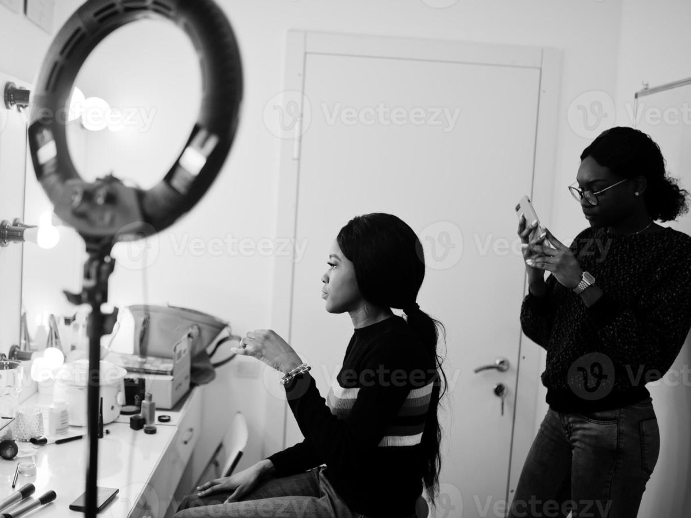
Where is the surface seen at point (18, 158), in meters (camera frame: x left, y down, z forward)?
(0.98, -0.30, 1.88)

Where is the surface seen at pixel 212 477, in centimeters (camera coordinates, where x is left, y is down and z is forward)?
(48, 80, 229)

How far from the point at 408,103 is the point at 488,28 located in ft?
1.32

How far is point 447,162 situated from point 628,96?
667 mm

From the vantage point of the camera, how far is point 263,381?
7.84 feet

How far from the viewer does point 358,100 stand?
2315 mm

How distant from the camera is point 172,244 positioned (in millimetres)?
2329

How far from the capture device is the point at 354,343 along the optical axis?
4.67ft

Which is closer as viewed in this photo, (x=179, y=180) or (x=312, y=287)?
(x=179, y=180)

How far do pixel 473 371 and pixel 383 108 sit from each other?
104cm

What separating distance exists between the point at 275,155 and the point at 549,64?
3.46 feet

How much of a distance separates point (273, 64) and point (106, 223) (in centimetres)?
200

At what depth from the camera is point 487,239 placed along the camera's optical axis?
93.6 inches

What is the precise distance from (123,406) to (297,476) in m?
0.74

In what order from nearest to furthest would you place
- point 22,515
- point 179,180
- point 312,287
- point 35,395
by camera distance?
point 179,180 → point 22,515 → point 35,395 → point 312,287

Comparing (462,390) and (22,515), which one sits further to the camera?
(462,390)

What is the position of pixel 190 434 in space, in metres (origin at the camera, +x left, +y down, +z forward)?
(0.52, 0.59, 2.12)

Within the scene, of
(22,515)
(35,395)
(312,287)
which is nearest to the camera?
(22,515)

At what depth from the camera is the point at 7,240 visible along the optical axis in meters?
1.78

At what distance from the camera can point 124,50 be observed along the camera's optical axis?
7.39 feet

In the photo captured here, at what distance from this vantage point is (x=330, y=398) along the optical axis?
4.56ft

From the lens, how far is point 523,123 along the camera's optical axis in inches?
92.5

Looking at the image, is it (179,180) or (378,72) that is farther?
(378,72)
